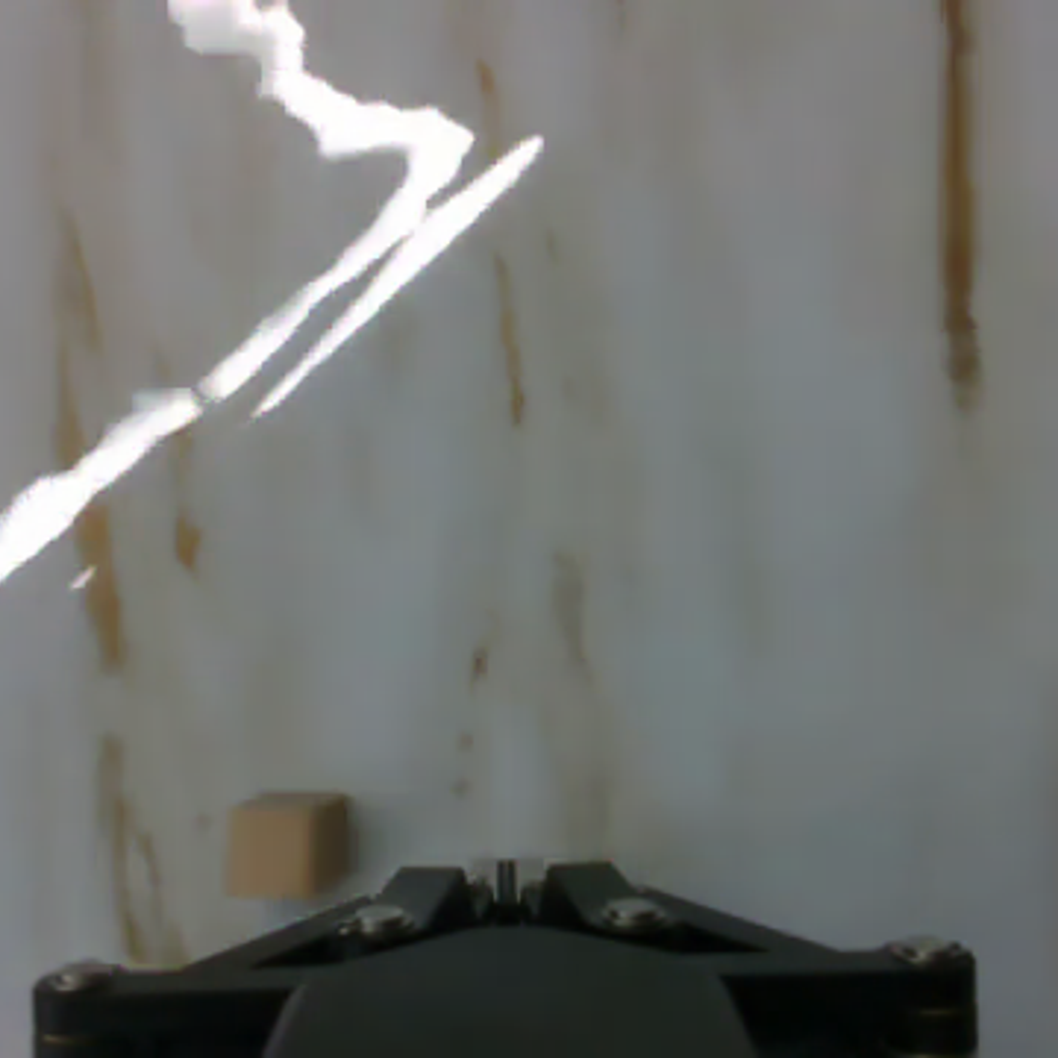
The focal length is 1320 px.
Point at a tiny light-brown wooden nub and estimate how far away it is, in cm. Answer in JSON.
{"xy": [289, 836], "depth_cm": 27.7}
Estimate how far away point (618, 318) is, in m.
0.285
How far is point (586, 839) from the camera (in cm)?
28.2
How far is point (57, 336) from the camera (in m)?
0.318
